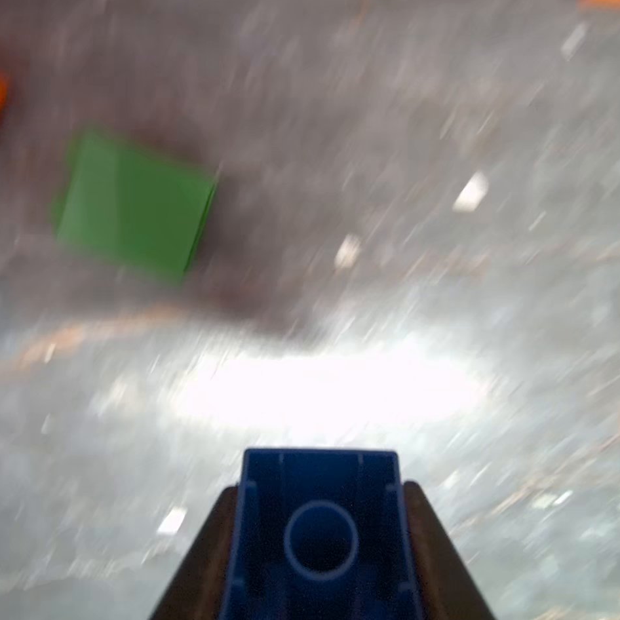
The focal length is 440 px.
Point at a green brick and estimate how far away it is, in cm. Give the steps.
Location: (134, 206)
Endpoints: (68, 184), (202, 228)
Apparent span = sqrt((202 - 68)^2 + (228 - 184)^2) = 141 px
Physical span: about 4.0 cm
Depth = focal length * physical span / apparent span = 440 * 4.0 / 141 = 12.5 cm
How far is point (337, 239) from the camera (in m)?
0.156
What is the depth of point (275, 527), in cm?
9.2
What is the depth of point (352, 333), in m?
0.163
